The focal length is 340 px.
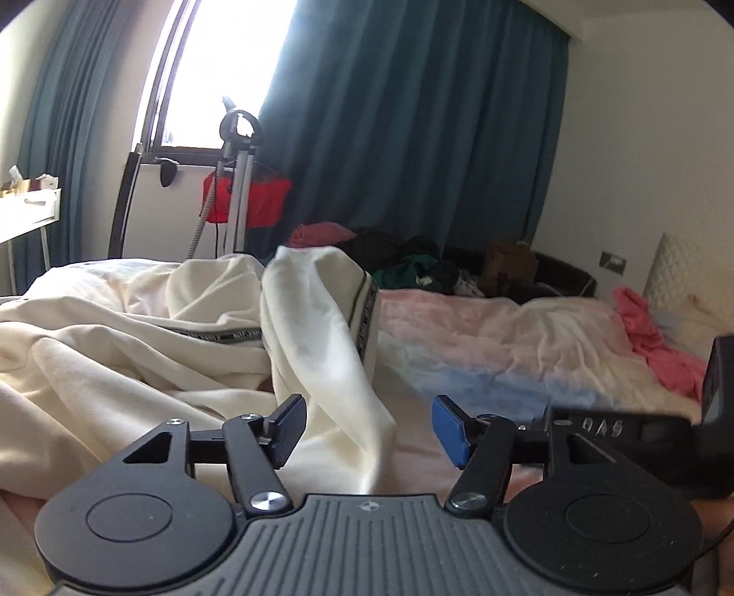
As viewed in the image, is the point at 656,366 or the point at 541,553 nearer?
the point at 541,553

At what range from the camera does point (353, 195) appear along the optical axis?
5.460ft

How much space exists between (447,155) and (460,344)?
1.454 metres

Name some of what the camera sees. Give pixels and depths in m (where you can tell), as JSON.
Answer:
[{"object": "pillow", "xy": [692, 327]}, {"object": "pink garment", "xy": [656, 344], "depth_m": 0.796}, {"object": "red bag", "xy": [266, 201], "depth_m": 1.209}, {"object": "bed sheet", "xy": [505, 339], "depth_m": 0.684}, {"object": "white desk", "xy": [28, 216]}, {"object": "cream garment", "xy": [317, 330]}]

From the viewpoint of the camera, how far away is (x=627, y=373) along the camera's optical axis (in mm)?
644

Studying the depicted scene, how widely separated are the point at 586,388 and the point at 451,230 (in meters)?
1.455

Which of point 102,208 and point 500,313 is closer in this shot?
point 500,313

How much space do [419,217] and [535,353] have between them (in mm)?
1260

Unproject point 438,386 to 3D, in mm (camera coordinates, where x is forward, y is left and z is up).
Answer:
(466, -96, -95)

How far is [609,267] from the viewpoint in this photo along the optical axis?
1.481 meters

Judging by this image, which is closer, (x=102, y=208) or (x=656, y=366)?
(x=656, y=366)

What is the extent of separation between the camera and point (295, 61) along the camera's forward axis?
1.267m

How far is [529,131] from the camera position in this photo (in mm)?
1736

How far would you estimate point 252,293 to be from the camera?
401 mm

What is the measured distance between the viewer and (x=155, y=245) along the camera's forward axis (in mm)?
1473

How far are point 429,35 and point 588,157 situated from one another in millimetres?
1155

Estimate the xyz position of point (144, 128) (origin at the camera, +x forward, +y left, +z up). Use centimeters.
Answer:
(129.8, 118.5, 100.1)

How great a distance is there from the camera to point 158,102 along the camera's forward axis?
4.210ft
